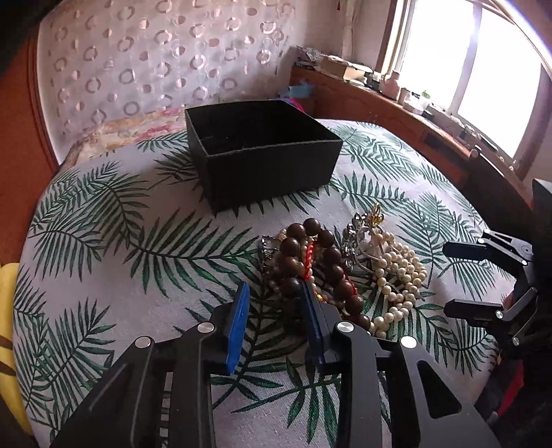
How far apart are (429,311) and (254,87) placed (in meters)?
2.226

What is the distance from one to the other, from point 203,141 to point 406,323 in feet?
0.939

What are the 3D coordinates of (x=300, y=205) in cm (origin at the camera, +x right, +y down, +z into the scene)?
(2.4, -2.8, 20.0)

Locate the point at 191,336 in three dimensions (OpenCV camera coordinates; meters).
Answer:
(-0.031, 0.037, 0.066)

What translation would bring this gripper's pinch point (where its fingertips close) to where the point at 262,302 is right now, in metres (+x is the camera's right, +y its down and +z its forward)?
(-0.008, 0.010, 0.006)

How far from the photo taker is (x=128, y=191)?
0.604 feet

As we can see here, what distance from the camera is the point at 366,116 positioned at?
1286 millimetres

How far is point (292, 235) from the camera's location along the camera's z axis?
0.149m

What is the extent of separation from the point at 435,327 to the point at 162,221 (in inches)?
10.13

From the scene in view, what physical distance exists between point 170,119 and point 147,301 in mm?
1222

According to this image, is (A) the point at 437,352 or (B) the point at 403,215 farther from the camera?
(B) the point at 403,215

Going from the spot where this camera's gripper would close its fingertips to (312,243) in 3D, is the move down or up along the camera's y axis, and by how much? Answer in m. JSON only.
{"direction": "up", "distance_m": 0.028}

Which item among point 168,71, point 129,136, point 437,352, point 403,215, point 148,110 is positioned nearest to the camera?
point 437,352

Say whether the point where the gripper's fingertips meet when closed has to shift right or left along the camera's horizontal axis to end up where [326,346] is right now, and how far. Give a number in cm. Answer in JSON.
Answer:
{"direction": "right", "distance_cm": 1.9}

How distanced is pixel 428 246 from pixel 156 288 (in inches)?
10.35

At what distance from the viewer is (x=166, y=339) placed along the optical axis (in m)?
0.109

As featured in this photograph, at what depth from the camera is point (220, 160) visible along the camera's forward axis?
0.457ft

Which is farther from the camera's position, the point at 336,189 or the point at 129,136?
the point at 129,136

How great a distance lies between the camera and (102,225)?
153 mm

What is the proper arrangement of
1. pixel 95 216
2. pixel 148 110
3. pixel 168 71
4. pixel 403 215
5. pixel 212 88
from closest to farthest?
pixel 95 216 → pixel 403 215 → pixel 168 71 → pixel 148 110 → pixel 212 88

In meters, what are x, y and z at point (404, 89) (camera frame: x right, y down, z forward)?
(0.970, -1.092, 1.085)

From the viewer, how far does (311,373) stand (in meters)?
0.109

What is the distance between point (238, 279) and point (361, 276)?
0.096 metres

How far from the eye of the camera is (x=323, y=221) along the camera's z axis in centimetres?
19.1

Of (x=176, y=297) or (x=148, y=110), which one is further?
(x=148, y=110)

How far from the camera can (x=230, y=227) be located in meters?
0.172

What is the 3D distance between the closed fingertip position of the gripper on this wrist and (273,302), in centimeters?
1.3
